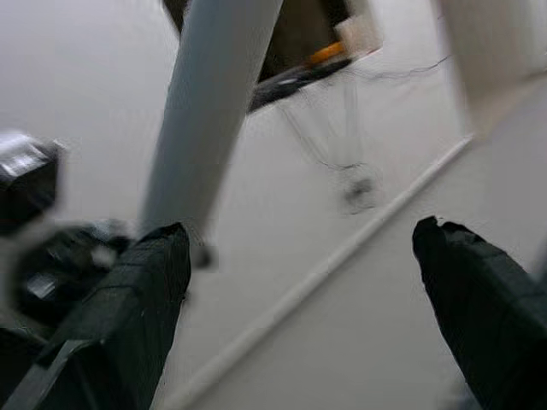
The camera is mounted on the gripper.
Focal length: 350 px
distance camera the surface at (x=28, y=217)
20.8 cm
Nearer to camera: the surface at (x=443, y=281), or the surface at (x=49, y=264)?
the surface at (x=443, y=281)
So how far away from us is the surface at (x=427, y=252) in this picture?
9.6 cm
how far between the surface at (x=49, y=264) and the surface at (x=141, y=279)
16.6 cm
How far off is the surface at (x=430, y=292) from whoever took this picture?
9.7 cm
i need the depth for the surface at (x=146, y=377)
7.2 cm
